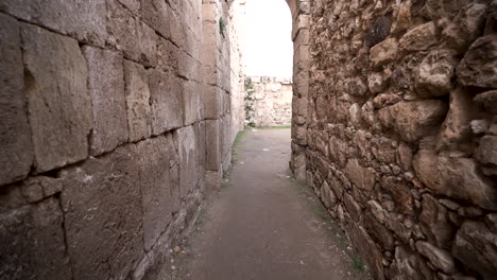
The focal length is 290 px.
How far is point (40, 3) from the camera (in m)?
1.223
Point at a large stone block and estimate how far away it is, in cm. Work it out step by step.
Location: (56, 98)
Edges: (47, 31), (64, 164)
Size in the image = sqrt((64 - 47)^2 + (164 - 31)^2) = 134 px
Real size ≈ 60.0 cm
Depth = focal length * real size / size in the image = 290 * 60.0 / 134 = 129.9 cm
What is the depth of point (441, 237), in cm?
143.4
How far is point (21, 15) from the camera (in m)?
1.188
